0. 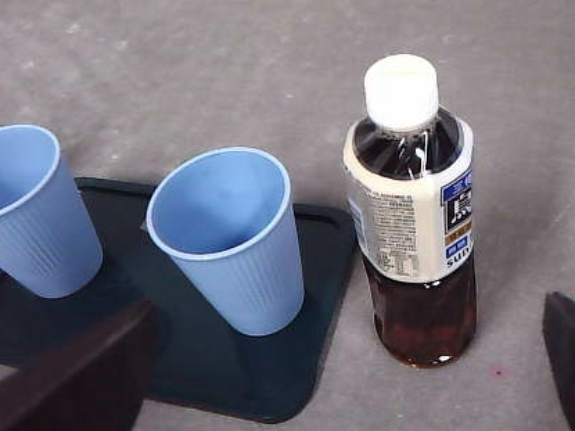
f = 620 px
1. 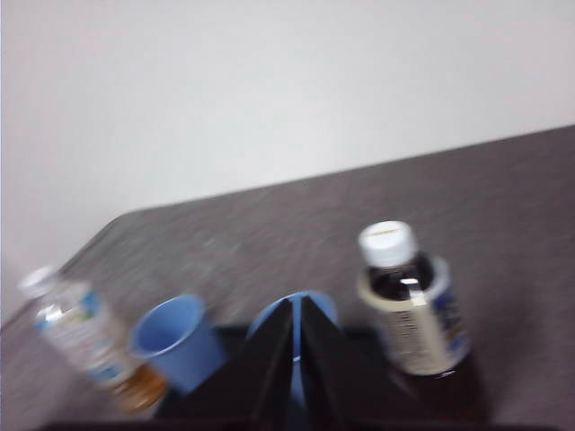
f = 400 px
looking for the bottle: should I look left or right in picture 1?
left
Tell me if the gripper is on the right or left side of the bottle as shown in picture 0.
left
